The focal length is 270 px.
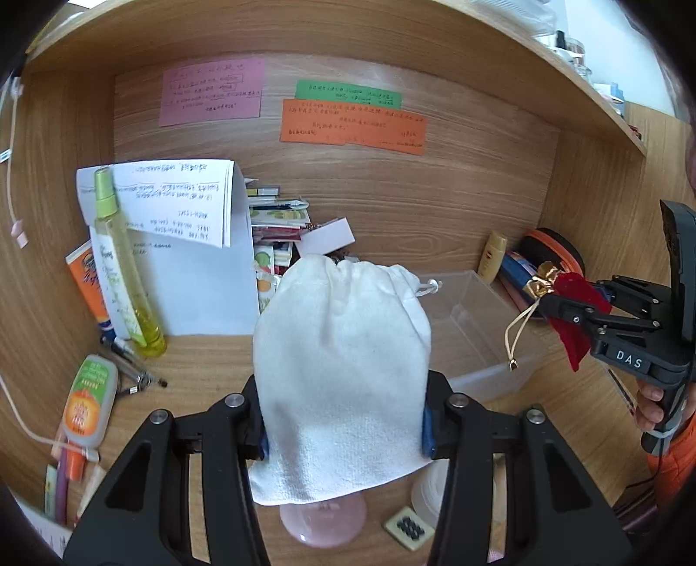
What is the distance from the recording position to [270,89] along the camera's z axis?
0.882 ft

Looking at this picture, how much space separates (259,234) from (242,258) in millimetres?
30

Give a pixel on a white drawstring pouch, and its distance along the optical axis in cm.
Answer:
(342,362), 8.2 cm

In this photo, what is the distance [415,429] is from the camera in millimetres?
77

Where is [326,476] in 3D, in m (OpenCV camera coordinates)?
(-0.007, 0.066, 0.072)

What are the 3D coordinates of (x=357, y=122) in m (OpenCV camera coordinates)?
(0.013, -0.216, 0.318)

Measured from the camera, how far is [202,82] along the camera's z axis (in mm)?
237

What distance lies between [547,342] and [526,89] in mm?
396

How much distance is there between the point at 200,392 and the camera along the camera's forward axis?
22.7 cm

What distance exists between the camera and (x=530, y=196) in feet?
1.410

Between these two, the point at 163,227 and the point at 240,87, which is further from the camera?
the point at 240,87

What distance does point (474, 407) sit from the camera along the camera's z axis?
73mm

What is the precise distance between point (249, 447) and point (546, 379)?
0.378 m

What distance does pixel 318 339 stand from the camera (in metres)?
0.083

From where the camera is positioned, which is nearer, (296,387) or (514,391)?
(296,387)

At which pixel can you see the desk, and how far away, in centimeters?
(209,362), 26.3 centimeters

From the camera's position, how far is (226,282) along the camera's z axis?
10.59 inches

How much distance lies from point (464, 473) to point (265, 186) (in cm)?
34.1
